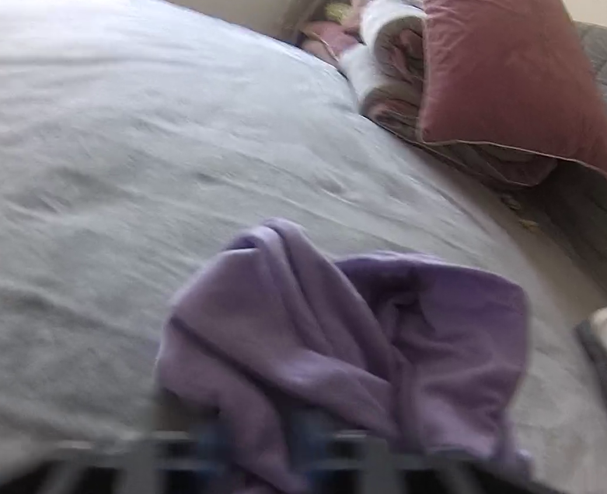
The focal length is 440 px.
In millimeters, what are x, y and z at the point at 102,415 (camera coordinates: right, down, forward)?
(-72, 59, 137)

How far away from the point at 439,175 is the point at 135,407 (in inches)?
27.44

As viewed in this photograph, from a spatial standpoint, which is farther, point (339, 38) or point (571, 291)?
point (339, 38)

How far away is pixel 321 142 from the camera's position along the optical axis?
1.791 ft

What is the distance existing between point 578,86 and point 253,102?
1.951 feet

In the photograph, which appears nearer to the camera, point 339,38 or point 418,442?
point 418,442

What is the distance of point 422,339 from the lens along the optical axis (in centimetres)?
18.0

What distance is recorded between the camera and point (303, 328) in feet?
0.537

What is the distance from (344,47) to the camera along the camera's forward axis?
158.6 cm

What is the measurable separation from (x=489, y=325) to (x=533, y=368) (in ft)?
0.783

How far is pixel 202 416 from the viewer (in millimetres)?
153

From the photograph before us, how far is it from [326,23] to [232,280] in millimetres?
2094

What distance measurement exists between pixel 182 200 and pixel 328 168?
226 mm

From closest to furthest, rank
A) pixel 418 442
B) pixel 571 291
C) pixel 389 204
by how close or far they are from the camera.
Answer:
1. pixel 418 442
2. pixel 389 204
3. pixel 571 291

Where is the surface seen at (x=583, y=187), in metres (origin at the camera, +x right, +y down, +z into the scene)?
(0.653, -0.161, 0.863)

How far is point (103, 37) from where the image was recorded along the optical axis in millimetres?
542

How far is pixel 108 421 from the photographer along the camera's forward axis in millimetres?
136

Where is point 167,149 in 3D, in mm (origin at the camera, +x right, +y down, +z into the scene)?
(-106, -81, 334)

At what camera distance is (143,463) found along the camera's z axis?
0.078 m

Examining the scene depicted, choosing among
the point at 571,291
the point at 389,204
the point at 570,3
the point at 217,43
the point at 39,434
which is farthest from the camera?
the point at 570,3

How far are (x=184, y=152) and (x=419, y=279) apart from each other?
0.231 m

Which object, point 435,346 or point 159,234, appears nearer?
point 435,346

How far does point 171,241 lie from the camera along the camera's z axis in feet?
0.788
